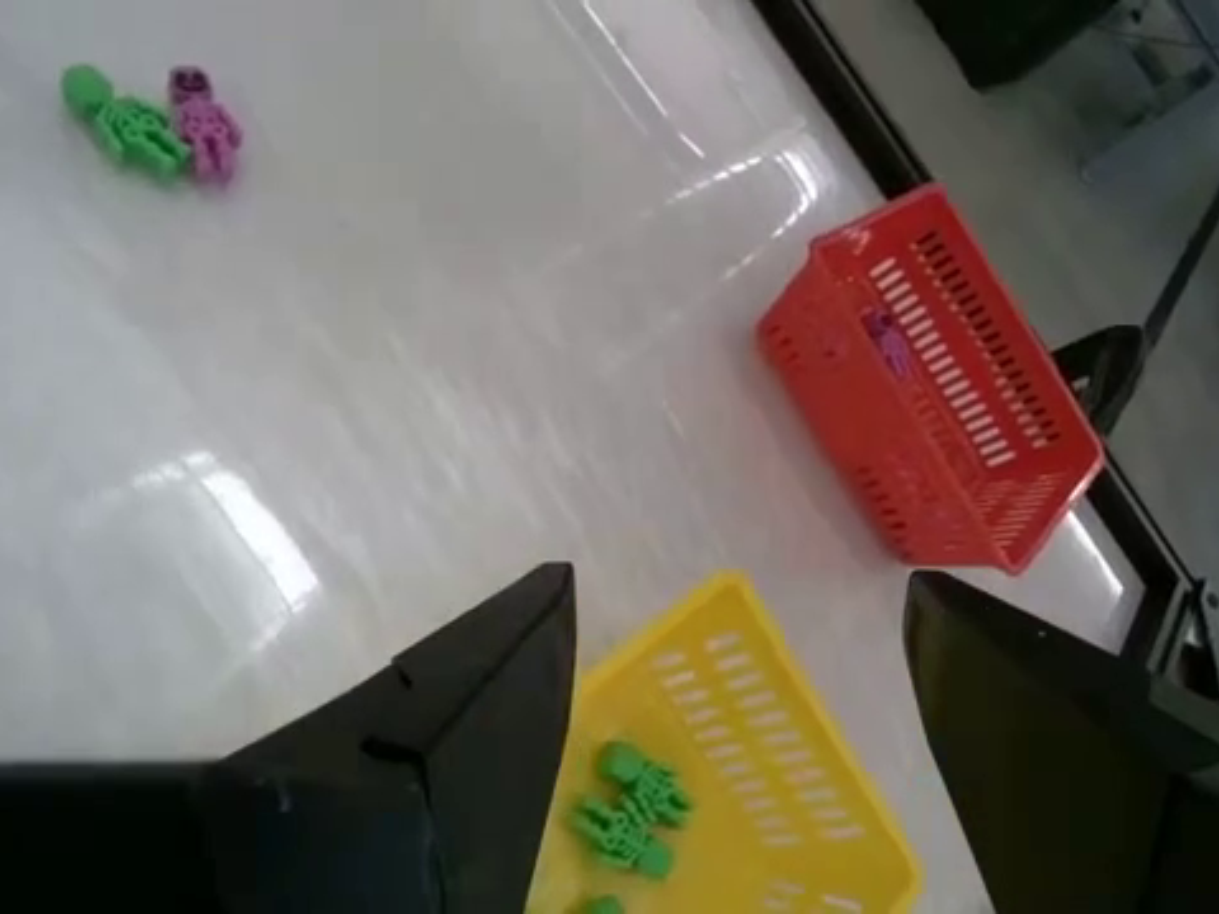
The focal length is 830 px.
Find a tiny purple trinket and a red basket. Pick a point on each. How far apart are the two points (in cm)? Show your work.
Tiny purple trinket: pixel (201, 123), depth ≈ 24.8 cm
Red basket: pixel (902, 410), depth ≈ 31.7 cm
Gap in the image plane ≈ 24.5 cm
Depth gap = 31.7 − 24.8 = 6.9 cm
Straight-line distance = √(gap in the image plane² + depth gap²) = √(24.5² + 6.9²) = 25.5 cm
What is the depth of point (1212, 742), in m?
0.062
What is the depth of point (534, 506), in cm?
27.6
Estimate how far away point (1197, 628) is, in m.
0.443
